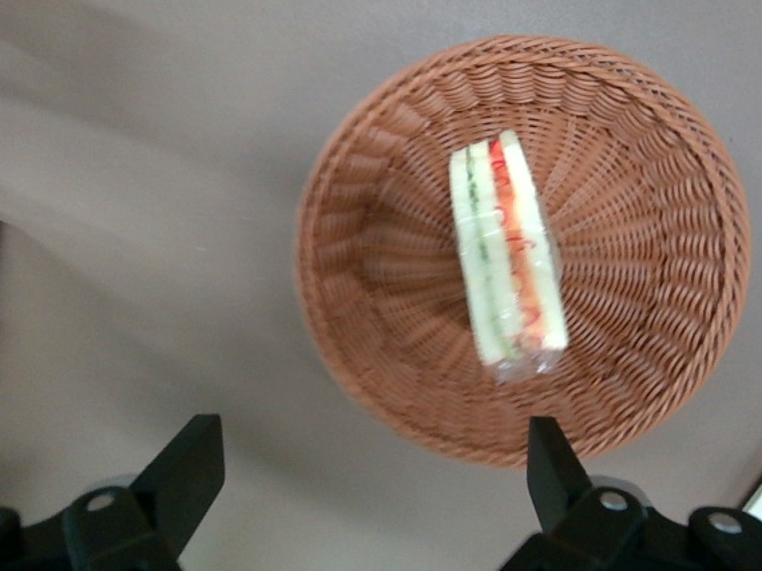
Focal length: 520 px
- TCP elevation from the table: 24.1 cm
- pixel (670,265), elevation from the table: 1.8 cm
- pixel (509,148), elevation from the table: 4.4 cm
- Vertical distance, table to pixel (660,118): 5.8 cm
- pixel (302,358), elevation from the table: 0.0 cm
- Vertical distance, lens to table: 38.4 cm
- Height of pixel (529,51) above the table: 5.6 cm
